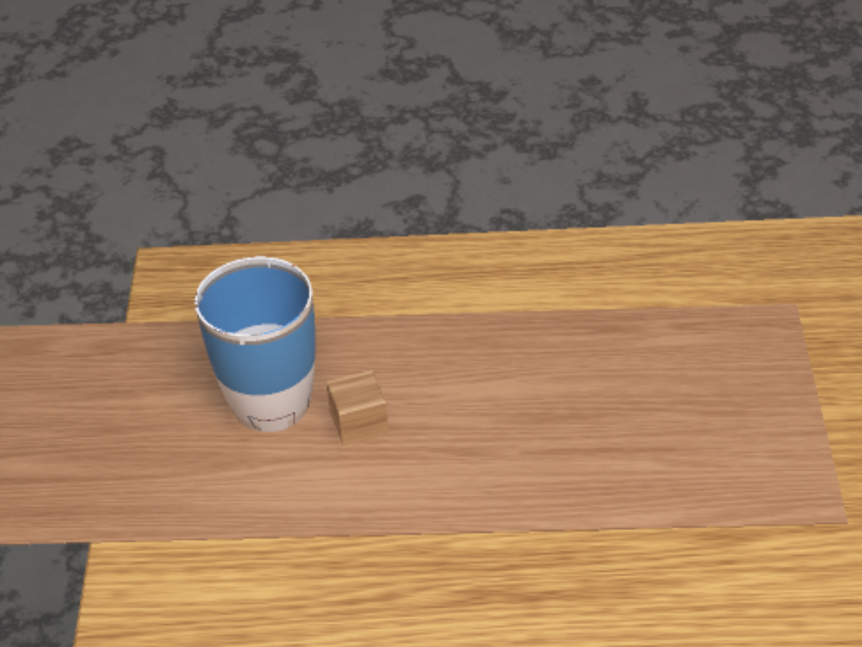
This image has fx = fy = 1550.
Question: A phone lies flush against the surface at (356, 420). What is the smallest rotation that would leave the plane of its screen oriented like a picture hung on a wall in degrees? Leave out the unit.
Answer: 1

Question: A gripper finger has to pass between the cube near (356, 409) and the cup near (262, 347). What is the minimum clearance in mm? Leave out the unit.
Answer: 10

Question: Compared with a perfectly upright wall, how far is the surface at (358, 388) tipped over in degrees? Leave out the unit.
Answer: 90

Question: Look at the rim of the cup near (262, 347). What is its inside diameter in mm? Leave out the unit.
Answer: 72

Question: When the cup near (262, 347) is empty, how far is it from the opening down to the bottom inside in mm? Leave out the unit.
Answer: 95

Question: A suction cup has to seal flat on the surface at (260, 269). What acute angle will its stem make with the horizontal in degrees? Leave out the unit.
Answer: 1

